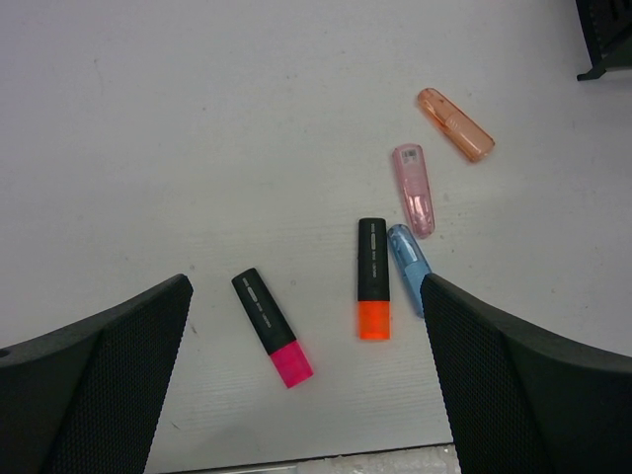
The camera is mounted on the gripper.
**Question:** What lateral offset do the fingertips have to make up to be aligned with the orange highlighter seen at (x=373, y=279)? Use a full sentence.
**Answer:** The left-right offset of the orange highlighter seen at (x=373, y=279) with respect to the end effector is 2.1 inches to the right.

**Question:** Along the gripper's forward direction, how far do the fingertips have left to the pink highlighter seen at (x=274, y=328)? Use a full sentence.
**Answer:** The forward offset of the pink highlighter seen at (x=274, y=328) from the gripper's fingertips along the gripper's pointing direction is 3.1 inches.

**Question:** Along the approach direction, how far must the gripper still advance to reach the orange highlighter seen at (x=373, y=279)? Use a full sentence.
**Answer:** To be level with the orange highlighter seen at (x=373, y=279), the gripper must still advance 4.4 inches.

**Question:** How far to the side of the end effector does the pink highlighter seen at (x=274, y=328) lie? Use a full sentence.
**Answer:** The lateral shift required before the jaws line up with the pink highlighter seen at (x=274, y=328) is 1.2 inches to the left.

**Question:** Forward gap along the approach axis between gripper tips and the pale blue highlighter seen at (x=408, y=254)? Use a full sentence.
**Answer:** The fingertips would draw even with the pale blue highlighter seen at (x=408, y=254) after a forward move of 5.2 inches.

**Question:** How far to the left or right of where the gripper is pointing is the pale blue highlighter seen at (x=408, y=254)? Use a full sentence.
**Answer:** Centering the tool tip on the pale blue highlighter seen at (x=408, y=254) calls for a sideways translation of 3.3 inches to the right.

